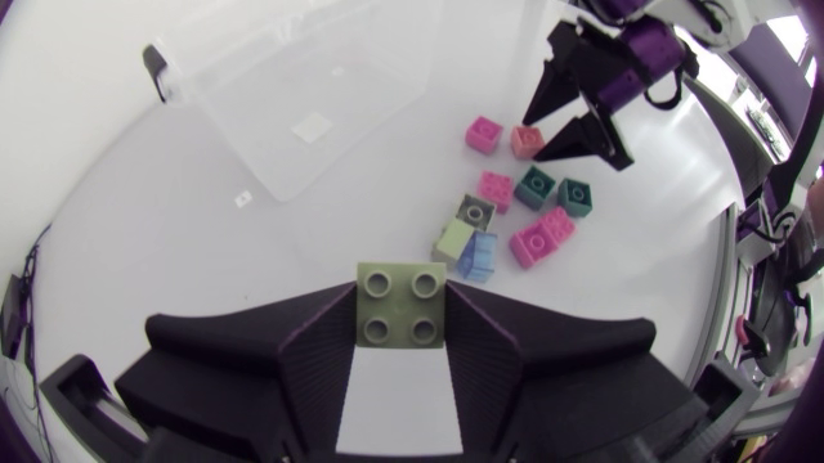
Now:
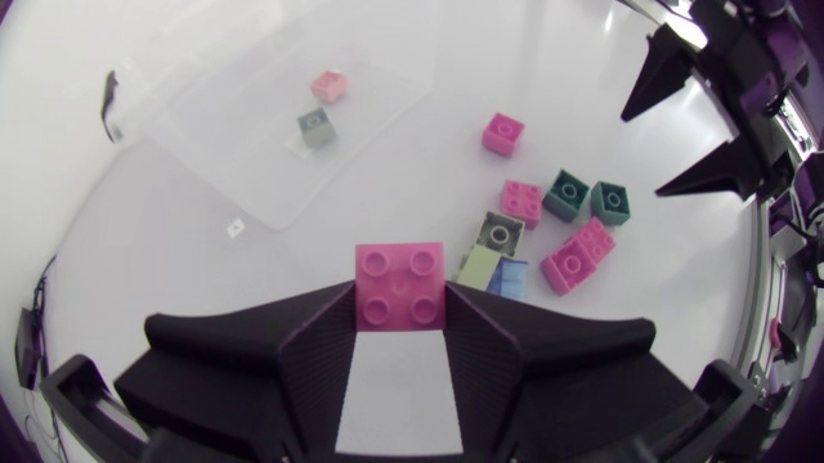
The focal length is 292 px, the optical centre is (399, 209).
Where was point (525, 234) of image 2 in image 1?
[497, 215]
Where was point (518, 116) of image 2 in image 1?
[497, 119]
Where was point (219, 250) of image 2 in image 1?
[226, 219]
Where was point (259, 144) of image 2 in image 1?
[281, 123]
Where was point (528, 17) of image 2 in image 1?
[517, 32]
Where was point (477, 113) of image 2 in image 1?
[462, 115]
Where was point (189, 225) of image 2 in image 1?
[197, 197]
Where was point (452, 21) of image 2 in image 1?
[446, 32]
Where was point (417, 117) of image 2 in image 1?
[409, 115]
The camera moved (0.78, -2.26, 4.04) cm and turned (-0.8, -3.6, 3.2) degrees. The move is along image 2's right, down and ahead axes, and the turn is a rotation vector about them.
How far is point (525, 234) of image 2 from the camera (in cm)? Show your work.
In image 1: (497, 215)
Lens distortion: too large to triangulate
Depth by eye: about 22.0 cm
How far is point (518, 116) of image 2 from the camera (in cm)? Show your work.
In image 1: (497, 119)
Lens distortion: too large to triangulate
Depth by eye: about 28.1 cm
